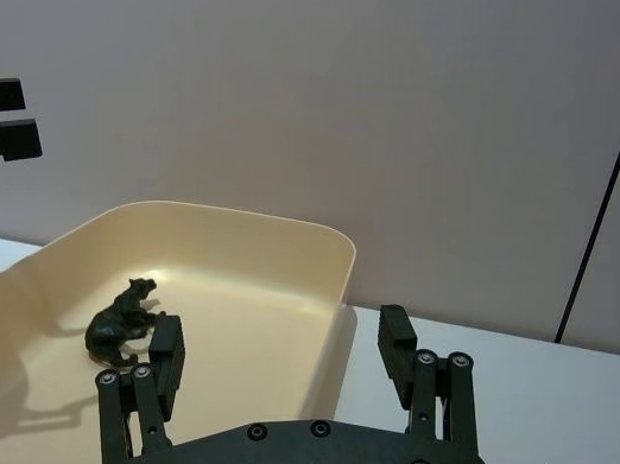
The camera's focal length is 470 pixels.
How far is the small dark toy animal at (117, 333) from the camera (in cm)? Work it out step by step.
Real span ~ 8.3 cm
Endpoints: (103, 364), (142, 279)
Span in the image = sqrt((142 - 103)**2 + (364 - 279)**2) = 94 px
Distance = focal length * real span / span in the image = 470 * 8.3 / 94 = 41.5 cm
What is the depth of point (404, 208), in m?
0.41
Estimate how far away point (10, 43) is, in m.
0.45
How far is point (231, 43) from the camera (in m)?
0.39
